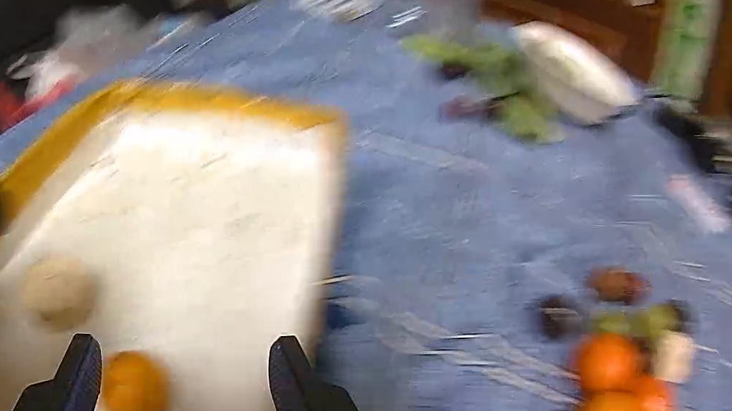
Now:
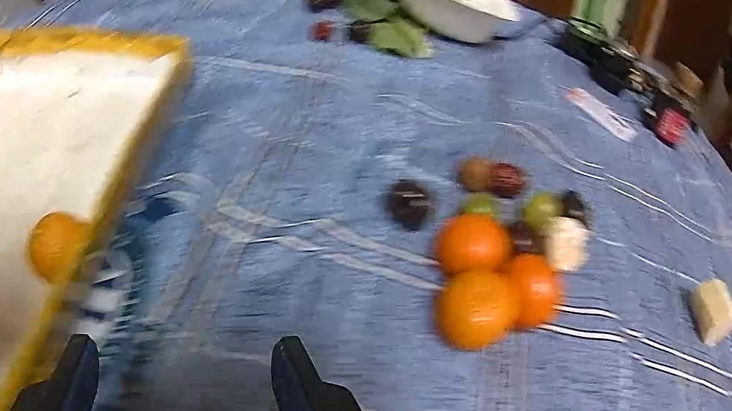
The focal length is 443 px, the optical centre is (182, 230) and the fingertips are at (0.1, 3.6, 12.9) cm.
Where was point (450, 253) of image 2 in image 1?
[589, 371]
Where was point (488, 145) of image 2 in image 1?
[613, 249]
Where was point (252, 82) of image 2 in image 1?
[404, 166]
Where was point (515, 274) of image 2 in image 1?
[639, 393]
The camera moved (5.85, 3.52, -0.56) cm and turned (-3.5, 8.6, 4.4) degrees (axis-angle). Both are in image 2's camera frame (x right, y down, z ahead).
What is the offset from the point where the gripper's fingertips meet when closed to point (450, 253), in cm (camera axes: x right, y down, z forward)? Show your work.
Match in image 1: (589, 371)
Lens distortion: too large to triangulate
Depth ≈ 17.3 cm
Right of the camera ≈ 12.1 cm
Down from the camera ≈ 1.0 cm
Offset = (right, down, depth) - fingertips = (12.1, 1.0, 17.3) - (0.1, 3.6, 12.9) = (12.0, -2.6, 4.4) cm
If I closed now, would that point be between the fingertips? no
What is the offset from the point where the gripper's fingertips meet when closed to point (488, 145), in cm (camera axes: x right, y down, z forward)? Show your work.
Match in image 1: (613, 249)
Lens distortion: too large to triangulate
Depth ≈ 24.3 cm
Right of the camera ≈ 20.7 cm
Down from the camera ≈ -5.7 cm
Offset = (right, down, depth) - fingertips = (20.7, -5.7, 24.3) - (0.1, 3.6, 12.9) = (20.6, -9.3, 11.4) cm
If I closed now, would that point be between the fingertips? no
